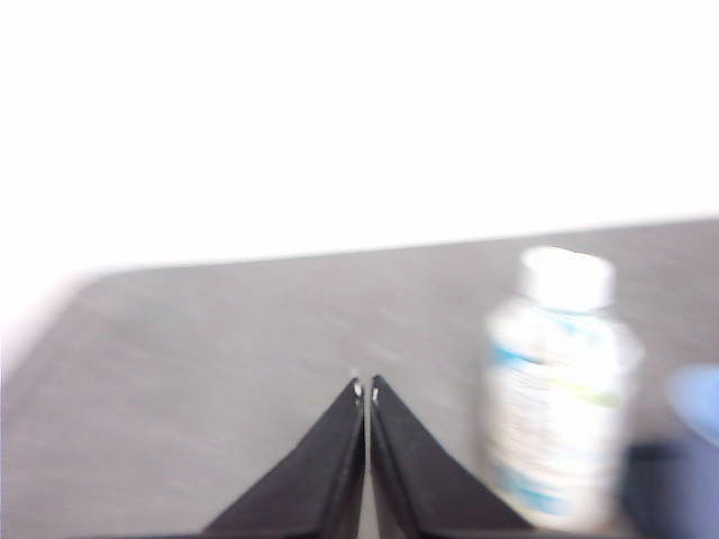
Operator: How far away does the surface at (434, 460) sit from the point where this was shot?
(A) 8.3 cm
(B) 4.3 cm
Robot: A
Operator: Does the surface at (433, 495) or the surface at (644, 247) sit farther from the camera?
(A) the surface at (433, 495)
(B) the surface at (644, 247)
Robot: B
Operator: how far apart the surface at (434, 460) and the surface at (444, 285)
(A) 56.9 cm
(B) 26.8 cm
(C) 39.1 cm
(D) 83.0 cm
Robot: A
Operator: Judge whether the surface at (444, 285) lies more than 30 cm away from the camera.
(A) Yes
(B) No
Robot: A
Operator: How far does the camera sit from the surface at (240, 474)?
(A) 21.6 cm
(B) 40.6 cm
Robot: B
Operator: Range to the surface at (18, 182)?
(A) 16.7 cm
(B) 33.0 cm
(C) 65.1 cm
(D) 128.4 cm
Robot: C
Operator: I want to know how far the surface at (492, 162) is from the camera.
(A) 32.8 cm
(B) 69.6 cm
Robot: B
